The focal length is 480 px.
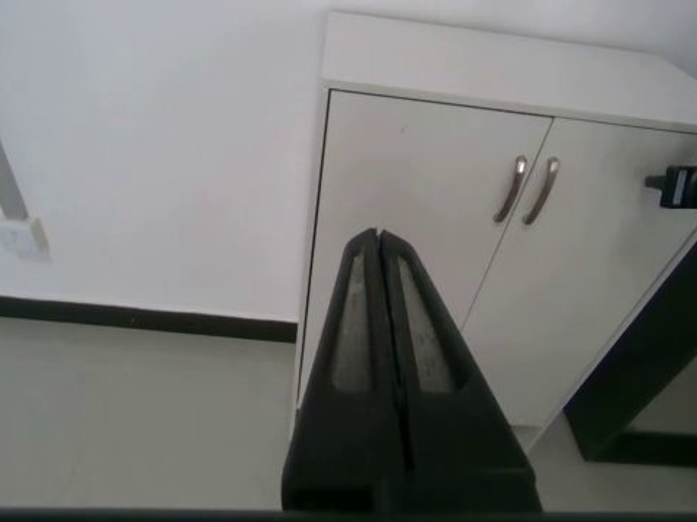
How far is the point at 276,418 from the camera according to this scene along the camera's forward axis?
3.779 ft

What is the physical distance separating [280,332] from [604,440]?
0.824m

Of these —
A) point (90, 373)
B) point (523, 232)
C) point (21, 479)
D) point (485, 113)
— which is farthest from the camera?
point (90, 373)

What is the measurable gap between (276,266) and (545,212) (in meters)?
0.650

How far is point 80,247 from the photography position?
1.096m

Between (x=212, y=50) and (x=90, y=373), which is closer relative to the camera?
(x=212, y=50)

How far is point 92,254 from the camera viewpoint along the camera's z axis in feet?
3.647

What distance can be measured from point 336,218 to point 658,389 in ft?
2.536

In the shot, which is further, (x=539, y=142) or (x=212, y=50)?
(x=212, y=50)

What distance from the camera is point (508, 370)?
920 millimetres

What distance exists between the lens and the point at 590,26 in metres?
0.804

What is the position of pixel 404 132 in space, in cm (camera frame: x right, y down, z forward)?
(6.7, -15.5, 57.7)

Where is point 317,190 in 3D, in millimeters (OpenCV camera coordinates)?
(-41, -91, 613)

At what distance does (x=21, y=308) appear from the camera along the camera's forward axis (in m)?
1.224

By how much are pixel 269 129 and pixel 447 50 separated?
375 mm

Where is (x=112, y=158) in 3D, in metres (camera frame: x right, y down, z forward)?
(-0.478, -0.207, 0.951)

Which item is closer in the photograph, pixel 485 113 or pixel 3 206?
pixel 485 113

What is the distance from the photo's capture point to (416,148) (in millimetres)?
593

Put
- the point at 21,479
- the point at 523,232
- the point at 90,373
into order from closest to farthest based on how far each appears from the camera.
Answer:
the point at 523,232 → the point at 21,479 → the point at 90,373

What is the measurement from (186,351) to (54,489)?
1.338 ft

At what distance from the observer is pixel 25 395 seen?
43.66 inches

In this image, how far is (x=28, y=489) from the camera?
0.965 m

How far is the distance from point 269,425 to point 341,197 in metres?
0.718
